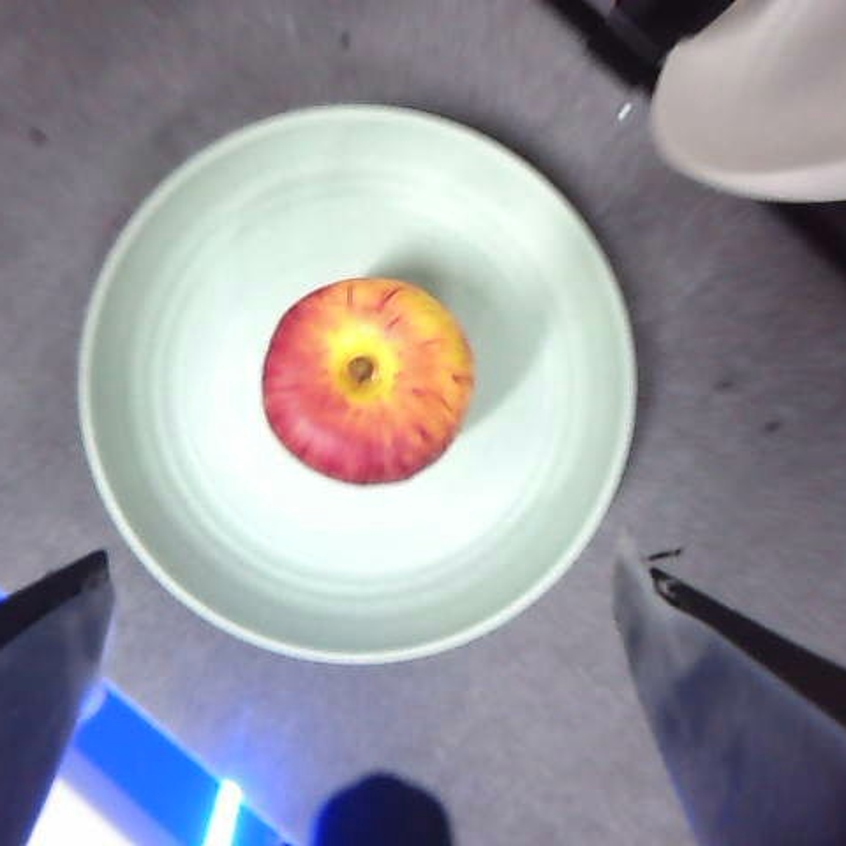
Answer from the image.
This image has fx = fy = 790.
**Question:** What would you say the width of the green plate is?
**Answer:** approximately 20.0 centimeters

**Question:** Depth to the red apple, please.
**Answer:** approximately 24.1 centimeters

**Question:** Camera distance of the green plate?
**Answer:** approximately 30.5 centimeters

